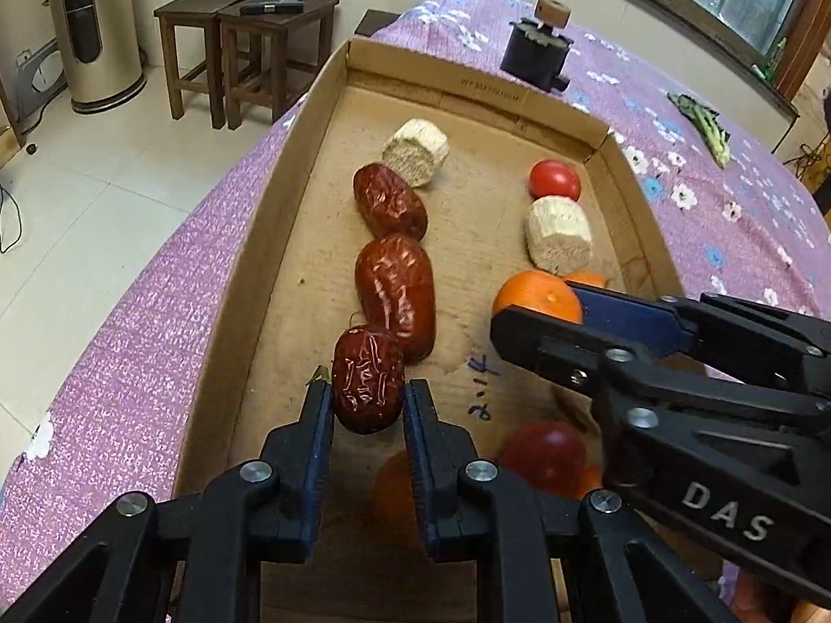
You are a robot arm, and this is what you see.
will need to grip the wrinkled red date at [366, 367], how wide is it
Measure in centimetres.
About 2.1 centimetres across.
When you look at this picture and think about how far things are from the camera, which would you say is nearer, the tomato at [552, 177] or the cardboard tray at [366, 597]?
Pretty sure it's the cardboard tray.
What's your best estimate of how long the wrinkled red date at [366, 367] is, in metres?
I make the wrinkled red date at [366, 367] about 0.031 metres.
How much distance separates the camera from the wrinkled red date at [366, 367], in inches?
I'd estimate 4.5 inches.
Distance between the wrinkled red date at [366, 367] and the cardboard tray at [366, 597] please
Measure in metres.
That's roughly 0.079 metres.
